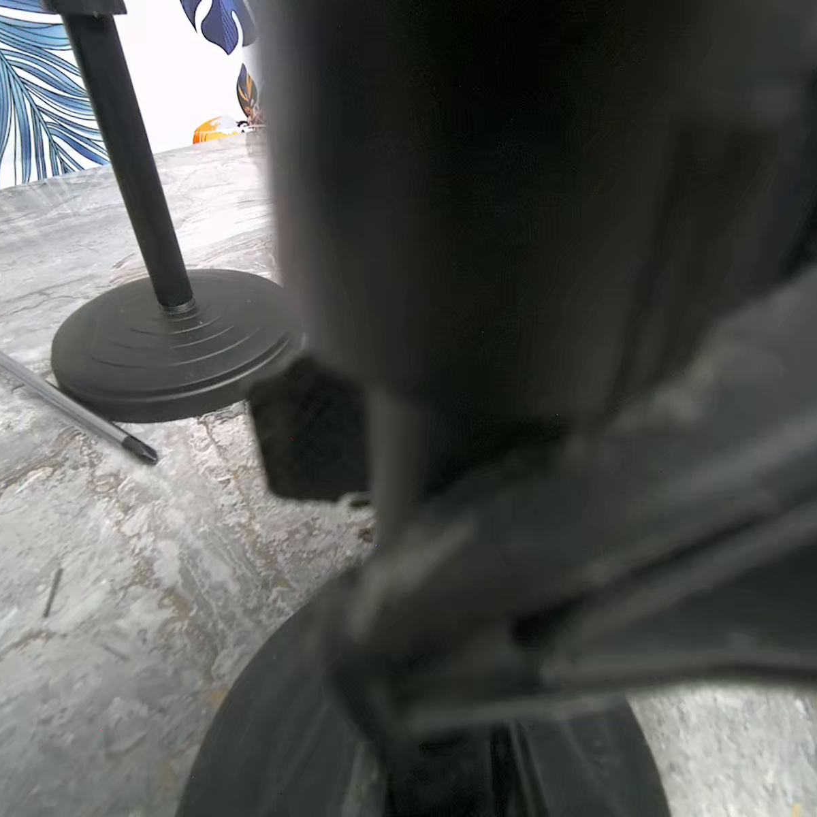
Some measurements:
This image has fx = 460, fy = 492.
To center on the stand at (163, 350), the arm must translate left.
The three-part move needed to put the fingertips on the thin black pole at (90, 29) is 12.1 centimetres left, 11.9 centimetres up and 12.9 centimetres forward.
The forward offset of the stand at (163, 350) from the gripper's fingertips along the approach axis is 13.1 centimetres.
